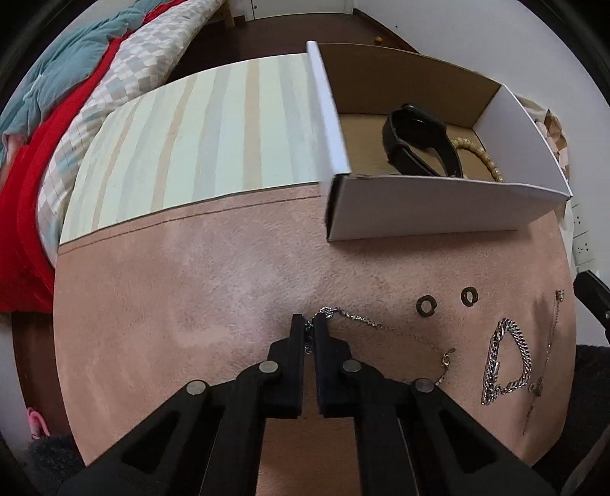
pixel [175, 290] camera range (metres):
0.136
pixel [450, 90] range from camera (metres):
0.131
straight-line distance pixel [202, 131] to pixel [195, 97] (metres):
0.070
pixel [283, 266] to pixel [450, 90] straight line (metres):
0.202
